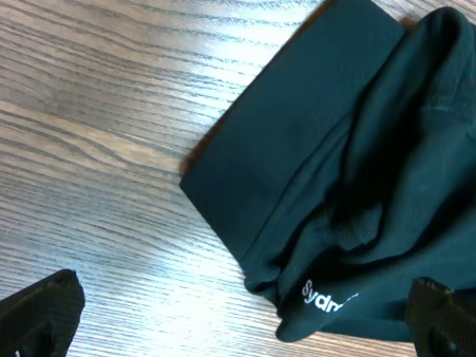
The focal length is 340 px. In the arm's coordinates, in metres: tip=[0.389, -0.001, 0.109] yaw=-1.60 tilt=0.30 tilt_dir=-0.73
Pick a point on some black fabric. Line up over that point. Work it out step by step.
Black fabric: pixel (382, 175)
Where the gripper would land: (208, 185)
Offset right in the picture ≈ 0.094 m
Offset up in the picture ≈ 0.008 m
Picture right, in the arm's axes = (cos(yaw), sin(yaw)) = (cos(-1.60), sin(-1.60)) = (-0.029, -1.000)
Picture up, in the arm's axes = (-sin(yaw), cos(yaw)) = (1.000, -0.029)
Move = offset right × picture right + offset up × picture up = 0.094 × (-0.029, -1.000) + 0.008 × (1.000, -0.029) = (0.005, -0.094) m
Target = tip + move = (0.389, -0.001) + (0.005, -0.094) = (0.394, -0.095) m
Distance to move = √(0.005² + (-0.094)²) = 0.094 m
Lined up to begin with (within 0.02 m)? 0.094 ≥ 0.02, so no
